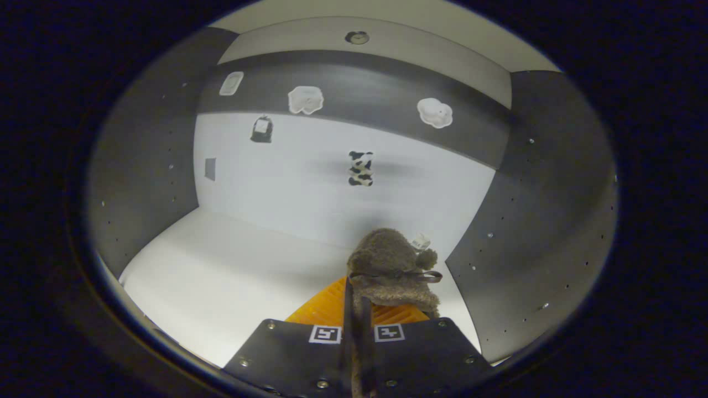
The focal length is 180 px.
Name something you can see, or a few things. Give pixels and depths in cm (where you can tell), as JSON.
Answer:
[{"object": "back wall", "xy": [310, 182], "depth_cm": 23.2}, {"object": "shoe", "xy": [392, 265]}, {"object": "shelf", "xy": [232, 271], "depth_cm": 17.9}]

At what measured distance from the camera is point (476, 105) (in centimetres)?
16.6

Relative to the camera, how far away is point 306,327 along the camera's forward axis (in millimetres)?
62

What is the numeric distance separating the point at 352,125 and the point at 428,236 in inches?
8.75

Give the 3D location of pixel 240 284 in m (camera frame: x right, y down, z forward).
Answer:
(-0.142, 0.115, 0.164)

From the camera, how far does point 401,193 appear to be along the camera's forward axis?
23.4 centimetres

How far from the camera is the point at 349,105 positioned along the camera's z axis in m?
0.183

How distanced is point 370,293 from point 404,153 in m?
0.181

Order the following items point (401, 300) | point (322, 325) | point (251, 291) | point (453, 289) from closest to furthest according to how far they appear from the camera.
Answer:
point (322, 325), point (401, 300), point (251, 291), point (453, 289)

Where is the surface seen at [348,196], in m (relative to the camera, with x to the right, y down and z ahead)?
(-0.009, -0.010, 0.240)

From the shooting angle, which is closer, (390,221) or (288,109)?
(288,109)

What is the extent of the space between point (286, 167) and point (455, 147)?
9.05 inches

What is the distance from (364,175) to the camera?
225 mm

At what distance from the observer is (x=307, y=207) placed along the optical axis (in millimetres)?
250

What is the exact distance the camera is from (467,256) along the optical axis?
9.10 inches

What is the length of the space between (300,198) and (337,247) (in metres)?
0.109

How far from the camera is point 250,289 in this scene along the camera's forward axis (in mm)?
164

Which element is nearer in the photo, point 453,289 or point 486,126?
point 486,126
